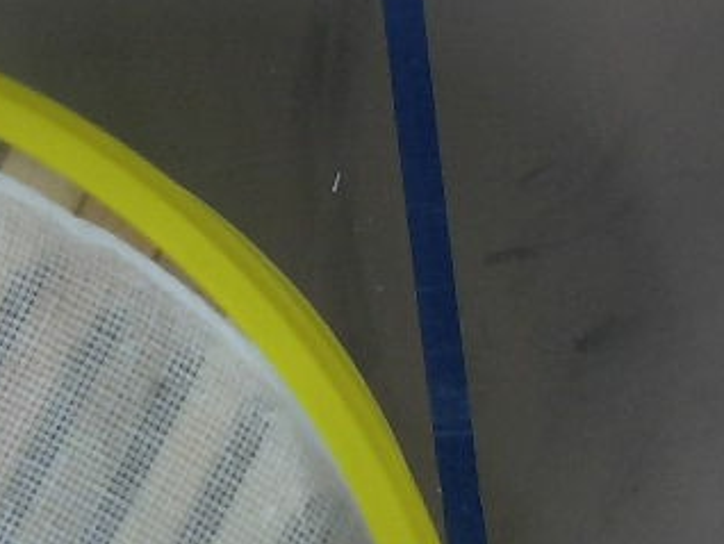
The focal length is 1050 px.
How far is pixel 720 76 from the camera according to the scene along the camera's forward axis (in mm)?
267

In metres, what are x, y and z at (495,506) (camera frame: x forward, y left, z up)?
(0.262, -0.034, -0.059)

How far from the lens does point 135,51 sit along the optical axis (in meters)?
0.265

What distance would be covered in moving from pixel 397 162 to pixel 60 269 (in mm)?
119

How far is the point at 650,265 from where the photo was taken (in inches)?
10.43

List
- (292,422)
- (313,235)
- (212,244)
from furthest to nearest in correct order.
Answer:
(313,235)
(292,422)
(212,244)

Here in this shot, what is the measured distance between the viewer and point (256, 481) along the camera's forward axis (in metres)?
0.163

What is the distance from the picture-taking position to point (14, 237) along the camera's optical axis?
0.162 metres

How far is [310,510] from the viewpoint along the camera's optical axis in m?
0.161

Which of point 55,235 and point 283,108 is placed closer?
point 55,235

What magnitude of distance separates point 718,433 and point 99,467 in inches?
6.47

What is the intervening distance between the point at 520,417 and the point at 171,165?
0.107m

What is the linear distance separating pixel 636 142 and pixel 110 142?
16.5 cm

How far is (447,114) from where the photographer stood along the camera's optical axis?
265mm

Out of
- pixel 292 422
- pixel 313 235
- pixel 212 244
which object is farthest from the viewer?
pixel 313 235

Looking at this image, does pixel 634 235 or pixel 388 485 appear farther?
pixel 634 235

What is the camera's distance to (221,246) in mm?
131

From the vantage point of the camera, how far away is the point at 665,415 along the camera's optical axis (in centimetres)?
26.4

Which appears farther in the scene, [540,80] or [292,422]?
[540,80]

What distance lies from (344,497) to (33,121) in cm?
7.0

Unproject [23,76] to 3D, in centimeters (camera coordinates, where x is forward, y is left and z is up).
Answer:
(26.4, 8.3, 4.8)

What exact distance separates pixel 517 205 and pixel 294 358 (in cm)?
14.5

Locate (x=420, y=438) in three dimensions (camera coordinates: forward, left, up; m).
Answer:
(0.262, -0.015, -0.042)
